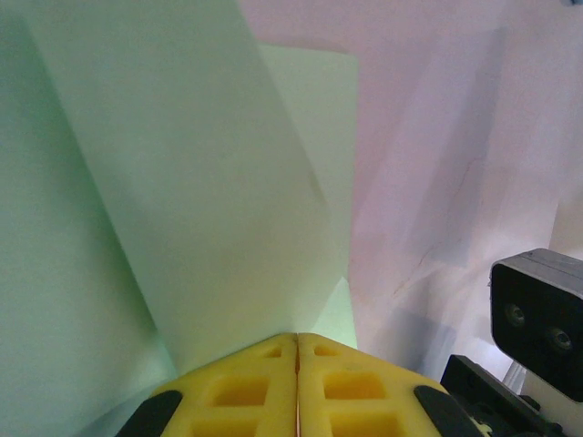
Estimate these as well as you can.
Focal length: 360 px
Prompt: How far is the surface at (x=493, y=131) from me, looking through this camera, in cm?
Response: About 20 cm.

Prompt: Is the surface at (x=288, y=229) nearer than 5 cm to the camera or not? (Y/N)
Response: N

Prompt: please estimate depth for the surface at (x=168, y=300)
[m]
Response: The camera is 0.07 m from the surface at (x=168, y=300).

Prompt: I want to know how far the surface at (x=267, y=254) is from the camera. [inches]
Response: The depth is 3 in.

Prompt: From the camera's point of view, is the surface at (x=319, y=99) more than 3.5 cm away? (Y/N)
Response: Y

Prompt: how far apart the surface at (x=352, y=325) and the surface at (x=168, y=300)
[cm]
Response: 7 cm or so.

